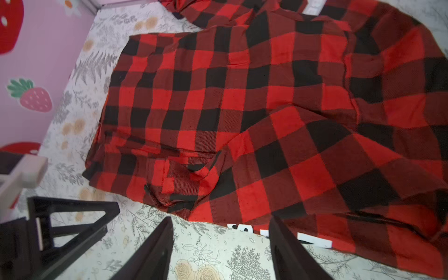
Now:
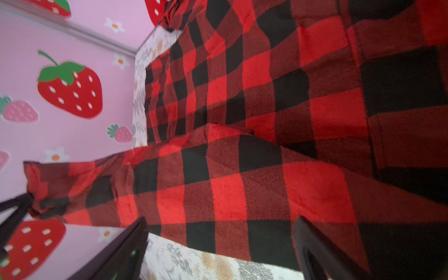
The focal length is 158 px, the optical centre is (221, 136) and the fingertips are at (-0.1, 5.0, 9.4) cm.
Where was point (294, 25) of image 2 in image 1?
[321, 80]
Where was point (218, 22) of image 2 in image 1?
[253, 44]
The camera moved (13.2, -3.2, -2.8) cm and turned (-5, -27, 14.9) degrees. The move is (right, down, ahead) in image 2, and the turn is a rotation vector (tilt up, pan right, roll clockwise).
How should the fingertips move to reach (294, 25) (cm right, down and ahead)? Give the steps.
Match in image 1: (321, 80)
Lens distortion: small
With the camera's turn undone = (321, 80) rotated by (5, 27, -14.9) degrees = (459, -32)
Disparity in x = 459 - 294 = 165 px
Pixels from centre = 459 - 221 = 238 px
Depth = (focal length * move right - pixels from centre * move ahead) / disparity = (158 * 13.2 - 238 * (-2.8)) / 165 = (2085.6 - (-666.4)) / 165 = 2752 / 165 = 16.7 cm
Right of the camera ≈ 7.8 cm
Down from the camera ≈ -11.1 cm
Offset = (right, down, depth) - fingertips = (7.8, -11.1, 16.7) - (-0.1, 5.0, 9.4) = (7.9, -16.1, 7.3) cm
If I closed now, would that point be between the fingertips? no
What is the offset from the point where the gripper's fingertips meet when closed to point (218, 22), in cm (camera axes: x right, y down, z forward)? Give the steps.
Match in image 1: (253, 44)
Lens distortion: small
With the camera's turn undone = (253, 44) rotated by (5, 27, -14.9) degrees = (313, -16)
Disparity in x = 313 - 218 = 95 px
Pixels from centre = 313 - 221 = 92 px
Depth = (focal length * move right - pixels from centre * move ahead) / disparity = (158 * 13.2 - 92 * (-2.8)) / 95 = (2085.6 - (-257.6)) / 95 = 2343.2 / 95 = 24.7 cm
Right of the camera ≈ -0.4 cm
Down from the camera ≈ -16.7 cm
Offset = (right, down, depth) - fingertips = (-0.4, -16.7, 24.7) - (-0.1, 5.0, 9.4) = (-0.3, -21.7, 15.3) cm
If I closed now, would that point be between the fingertips? no
